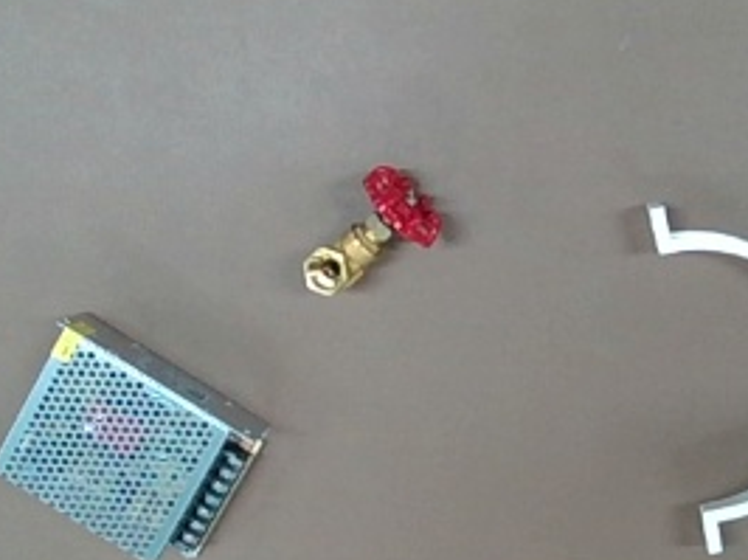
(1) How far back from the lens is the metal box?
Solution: 621 mm
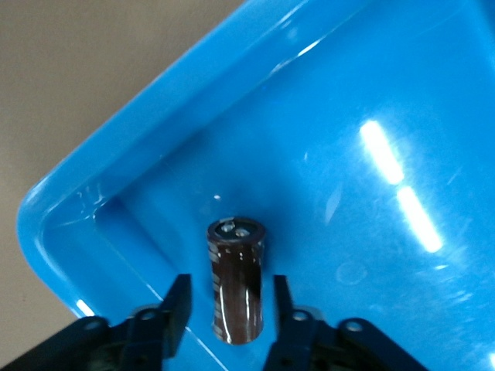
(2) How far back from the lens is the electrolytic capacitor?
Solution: 140 mm
